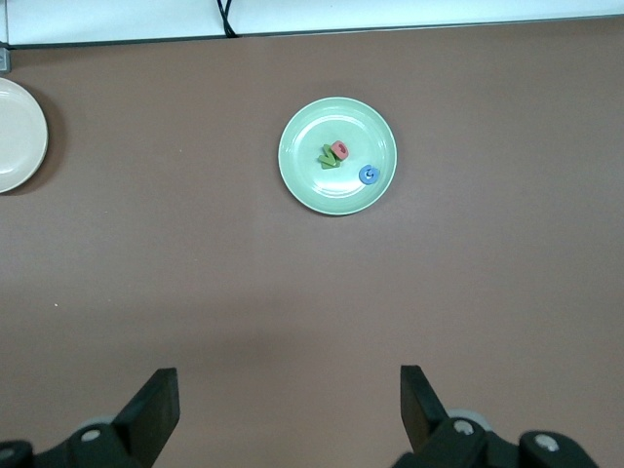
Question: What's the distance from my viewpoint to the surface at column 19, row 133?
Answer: 64.1 centimetres.

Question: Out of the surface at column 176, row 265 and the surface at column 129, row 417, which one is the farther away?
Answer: The surface at column 176, row 265.

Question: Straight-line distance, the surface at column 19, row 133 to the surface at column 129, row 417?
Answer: 73.0 centimetres.

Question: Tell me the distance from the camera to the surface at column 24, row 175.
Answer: 63.1 centimetres.

